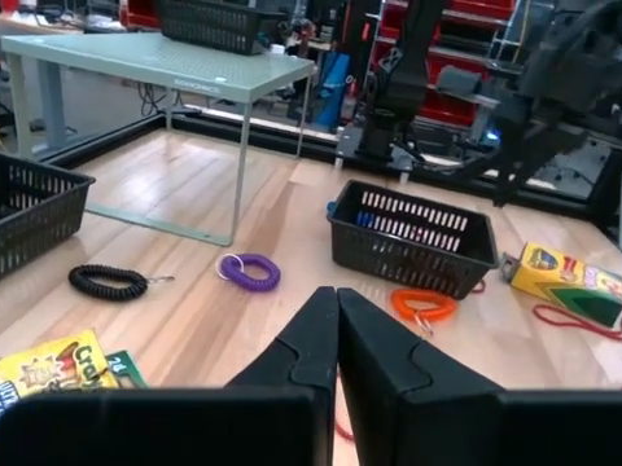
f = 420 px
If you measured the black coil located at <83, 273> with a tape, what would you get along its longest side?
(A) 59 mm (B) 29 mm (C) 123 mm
A

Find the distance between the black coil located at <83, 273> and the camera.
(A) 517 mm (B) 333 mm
B

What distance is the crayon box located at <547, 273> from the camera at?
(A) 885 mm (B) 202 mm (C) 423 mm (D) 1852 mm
C

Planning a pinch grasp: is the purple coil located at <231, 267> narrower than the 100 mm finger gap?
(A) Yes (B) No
A

